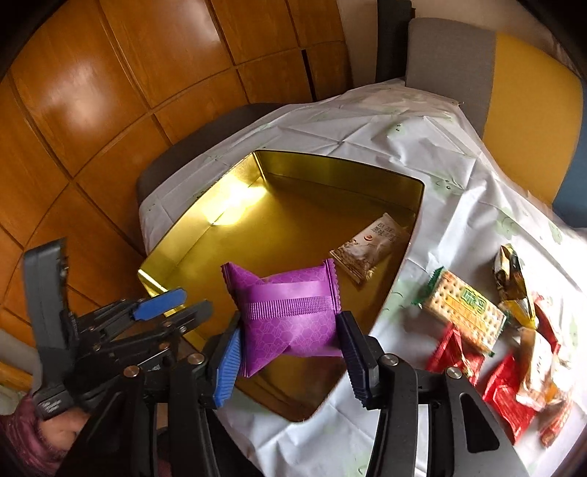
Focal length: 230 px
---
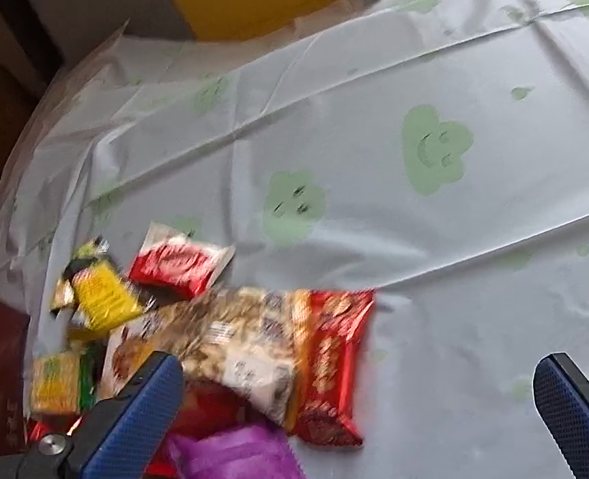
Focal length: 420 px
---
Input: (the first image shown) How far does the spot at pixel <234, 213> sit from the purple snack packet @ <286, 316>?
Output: I get 27.9 cm.
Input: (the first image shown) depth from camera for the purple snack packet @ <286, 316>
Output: 9.5 cm from the camera.
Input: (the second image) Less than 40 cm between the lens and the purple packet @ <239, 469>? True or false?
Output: True.
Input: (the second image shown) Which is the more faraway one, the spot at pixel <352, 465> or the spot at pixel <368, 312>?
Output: The more distant is the spot at pixel <368, 312>.
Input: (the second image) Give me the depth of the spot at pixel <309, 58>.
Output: Somewhere near 34.5 cm.
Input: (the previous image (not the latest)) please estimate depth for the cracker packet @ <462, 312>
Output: Around 16.4 cm.
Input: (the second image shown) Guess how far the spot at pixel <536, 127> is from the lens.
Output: 21.2 cm or so.
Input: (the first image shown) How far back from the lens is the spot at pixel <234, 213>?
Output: Estimated at 34.3 cm.
